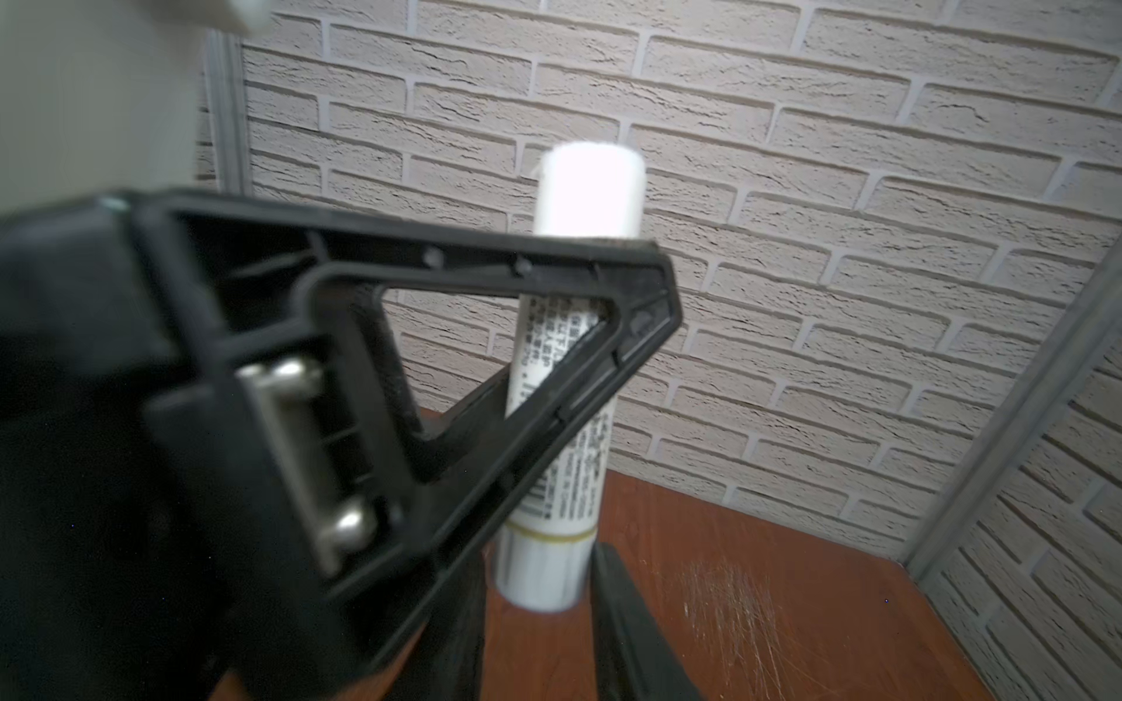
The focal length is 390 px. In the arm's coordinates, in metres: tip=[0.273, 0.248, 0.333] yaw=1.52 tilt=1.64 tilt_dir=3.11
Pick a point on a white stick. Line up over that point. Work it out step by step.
White stick: at (587, 194)
Where the gripper would land: (532, 566)
Gap right in the image ≈ -0.003 m
Gap up in the image ≈ 0.016 m
Image right, in the arm's axes = (cos(yaw), sin(yaw)) = (cos(1.52), sin(1.52)) = (0.051, 0.999)
Image up, in the arm's axes = (-sin(yaw), cos(yaw)) = (-0.999, 0.051)
Move = gap right · image right + gap up · image up = -0.003 · (0.051, 0.999) + 0.016 · (-0.999, 0.051) = (-0.016, -0.002) m
Target = tip + move = (0.273, 0.248) + (-0.016, -0.002) = (0.257, 0.246) m
Length of the move = √((-0.016)² + (-0.002)²) = 0.016 m
Lined up already (within 0.02 m)? 0.016 < 0.02, so yes
